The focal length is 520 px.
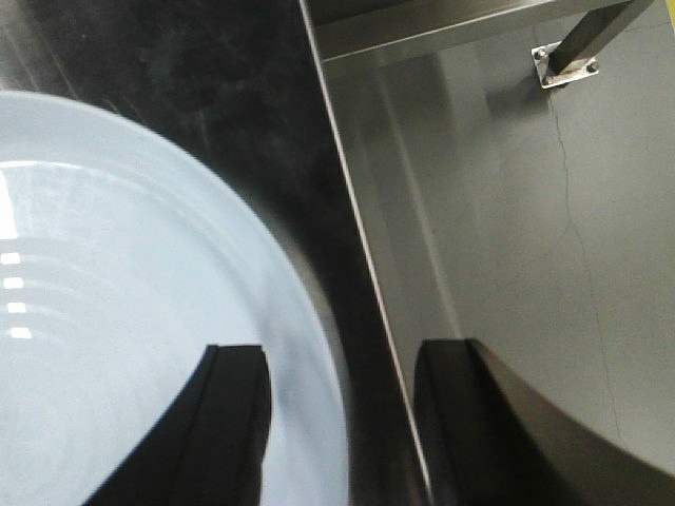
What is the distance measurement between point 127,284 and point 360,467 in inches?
3.33

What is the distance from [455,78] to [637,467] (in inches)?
38.10

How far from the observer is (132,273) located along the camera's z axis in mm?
149

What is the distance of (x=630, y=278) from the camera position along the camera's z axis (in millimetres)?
938

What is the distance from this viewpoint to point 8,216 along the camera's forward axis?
14.9 cm

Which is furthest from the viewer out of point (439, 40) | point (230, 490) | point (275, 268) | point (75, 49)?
point (439, 40)

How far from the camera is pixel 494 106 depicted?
0.956 metres

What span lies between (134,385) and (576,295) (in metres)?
0.924

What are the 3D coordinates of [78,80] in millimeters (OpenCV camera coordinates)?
(-77, -46, 157)

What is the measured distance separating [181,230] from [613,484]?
11.6 centimetres

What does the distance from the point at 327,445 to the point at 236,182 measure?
0.077 metres

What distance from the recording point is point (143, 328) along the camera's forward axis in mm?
149

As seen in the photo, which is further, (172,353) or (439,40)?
(439,40)

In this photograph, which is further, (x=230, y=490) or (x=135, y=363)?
(x=135, y=363)

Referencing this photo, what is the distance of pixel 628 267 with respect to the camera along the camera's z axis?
0.939 m

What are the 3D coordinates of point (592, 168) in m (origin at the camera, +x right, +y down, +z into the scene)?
(0.450, -0.122, 0.943)

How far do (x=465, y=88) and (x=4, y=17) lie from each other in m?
0.895

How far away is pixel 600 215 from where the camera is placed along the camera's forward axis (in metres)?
0.943

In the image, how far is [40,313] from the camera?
150 mm

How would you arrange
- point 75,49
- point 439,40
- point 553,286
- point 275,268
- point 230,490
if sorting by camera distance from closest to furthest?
point 230,490
point 275,268
point 75,49
point 439,40
point 553,286

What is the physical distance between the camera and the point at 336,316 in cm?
15.2

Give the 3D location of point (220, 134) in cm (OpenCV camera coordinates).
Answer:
(-3.5, -3.0, 15.4)

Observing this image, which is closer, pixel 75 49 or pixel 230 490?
pixel 230 490
